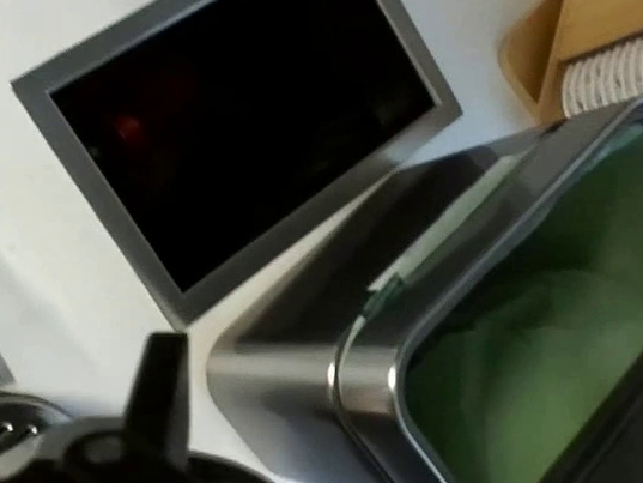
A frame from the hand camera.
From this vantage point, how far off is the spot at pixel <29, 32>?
Approximately 53.4cm.
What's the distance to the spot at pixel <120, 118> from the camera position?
The depth is 55.9cm.
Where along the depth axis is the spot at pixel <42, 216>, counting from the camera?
The camera is 52.3cm from the spot at pixel <42, 216>.
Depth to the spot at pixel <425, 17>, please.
Looks like 69.6cm.
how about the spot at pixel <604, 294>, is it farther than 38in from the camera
No
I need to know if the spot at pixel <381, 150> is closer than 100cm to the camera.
Yes
